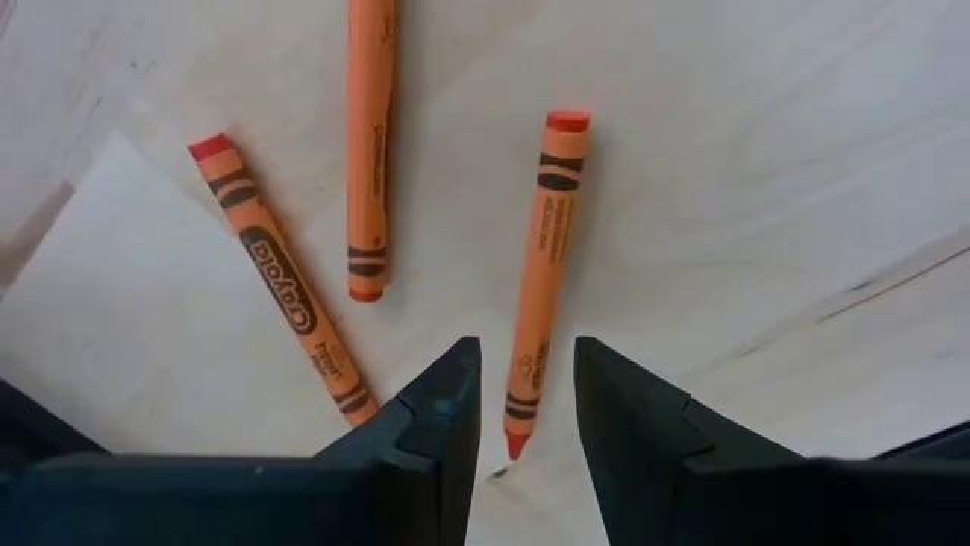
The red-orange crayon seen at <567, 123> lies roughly 5.1 centimeters from the fingertips.
